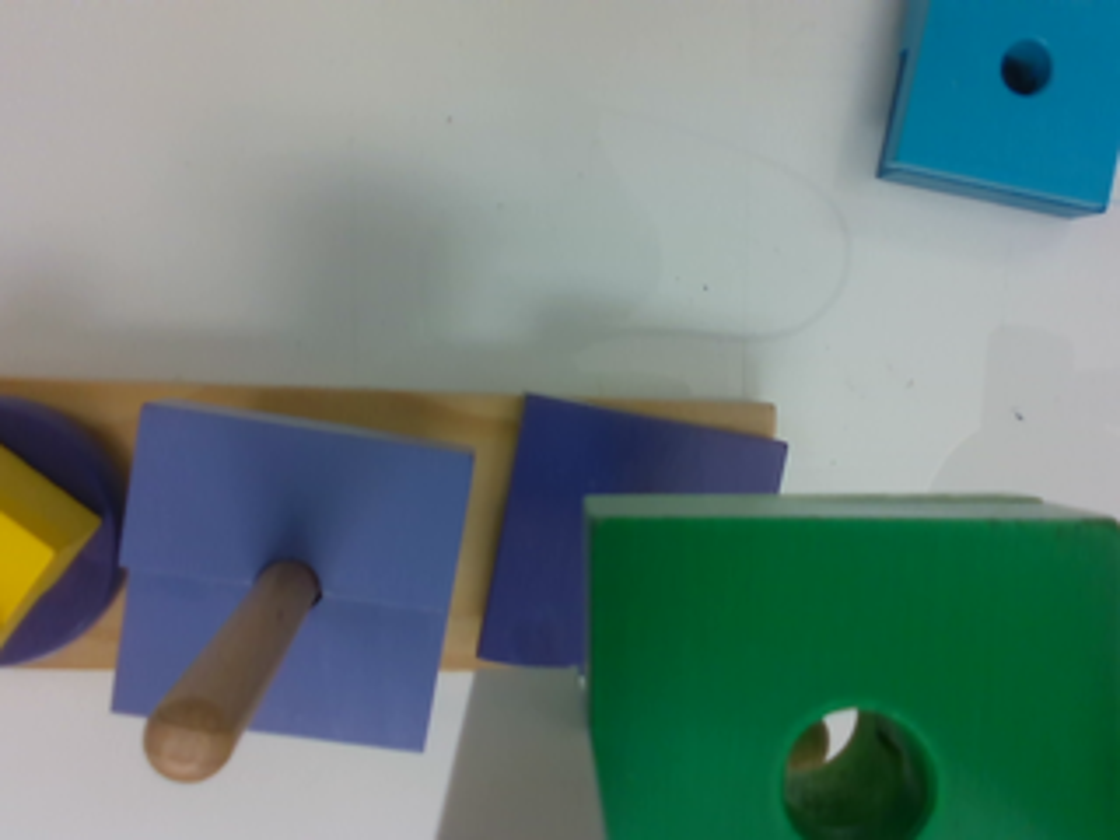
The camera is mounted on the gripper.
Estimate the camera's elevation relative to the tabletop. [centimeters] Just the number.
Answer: 34.3
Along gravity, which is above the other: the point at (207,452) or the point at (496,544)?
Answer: point at (207,452)
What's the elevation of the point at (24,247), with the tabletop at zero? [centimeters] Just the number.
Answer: 0.0
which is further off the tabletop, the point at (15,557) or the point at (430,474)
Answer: point at (430,474)
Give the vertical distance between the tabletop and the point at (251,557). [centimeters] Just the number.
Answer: 8.9
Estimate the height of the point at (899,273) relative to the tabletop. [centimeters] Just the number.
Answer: 0.0
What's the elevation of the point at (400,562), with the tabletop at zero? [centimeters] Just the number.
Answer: 8.8
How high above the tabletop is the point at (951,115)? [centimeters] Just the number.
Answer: 2.4
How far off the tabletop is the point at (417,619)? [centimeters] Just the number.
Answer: 8.2
